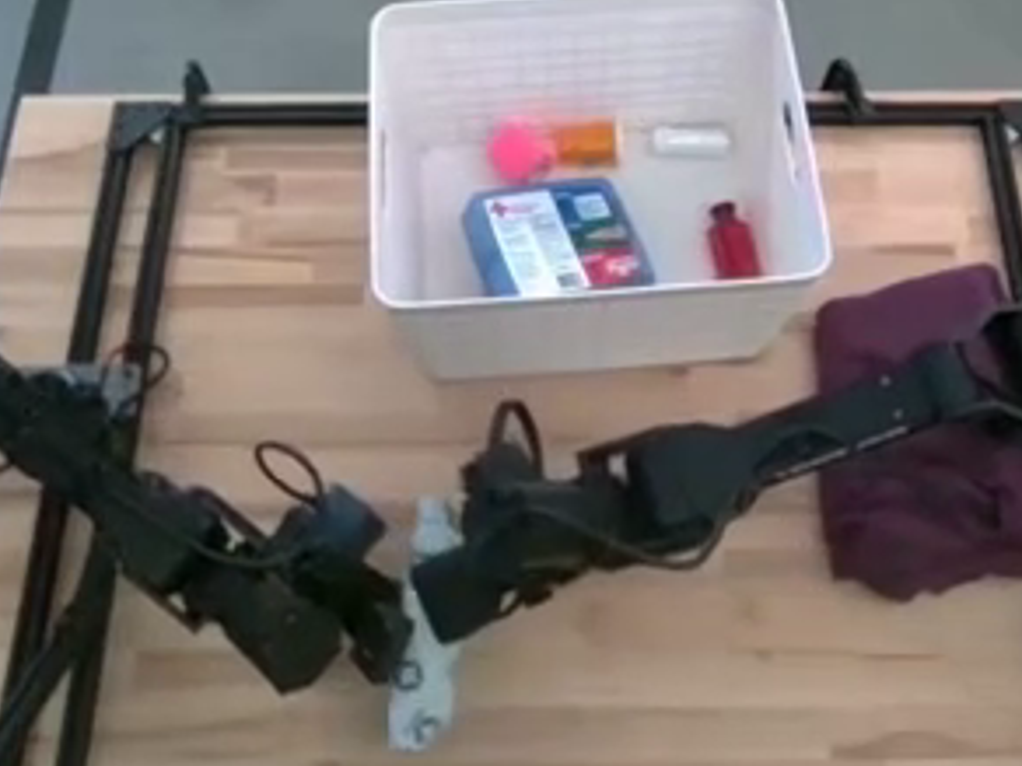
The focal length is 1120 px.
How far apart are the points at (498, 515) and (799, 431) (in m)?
0.200
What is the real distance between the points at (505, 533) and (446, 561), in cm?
9.2
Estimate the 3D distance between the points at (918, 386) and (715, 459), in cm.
13.4
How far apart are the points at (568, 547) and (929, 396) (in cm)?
24.7
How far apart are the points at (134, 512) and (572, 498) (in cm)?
29.7
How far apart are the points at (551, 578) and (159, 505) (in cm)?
27.8
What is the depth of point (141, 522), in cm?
75.7
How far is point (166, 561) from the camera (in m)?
0.770
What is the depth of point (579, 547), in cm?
73.3
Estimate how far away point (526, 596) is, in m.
0.817
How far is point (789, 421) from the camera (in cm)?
70.8
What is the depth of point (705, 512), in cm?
70.7
